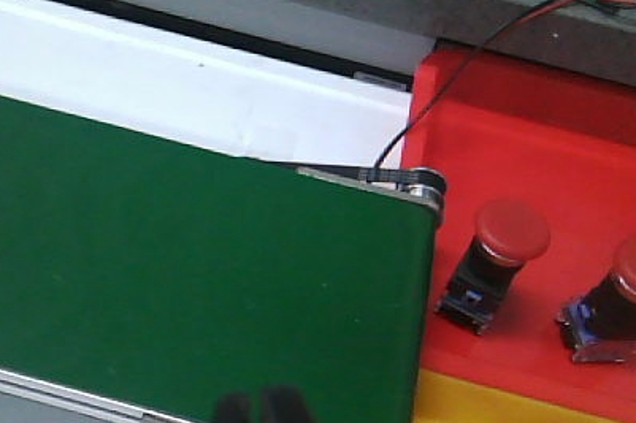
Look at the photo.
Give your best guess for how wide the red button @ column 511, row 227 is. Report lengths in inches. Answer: 1.4 inches.
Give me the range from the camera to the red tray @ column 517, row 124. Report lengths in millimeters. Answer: 544 millimeters.
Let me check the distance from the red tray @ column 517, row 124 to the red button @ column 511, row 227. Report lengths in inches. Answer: 7.1 inches.
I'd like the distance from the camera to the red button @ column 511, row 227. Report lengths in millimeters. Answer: 388 millimeters.
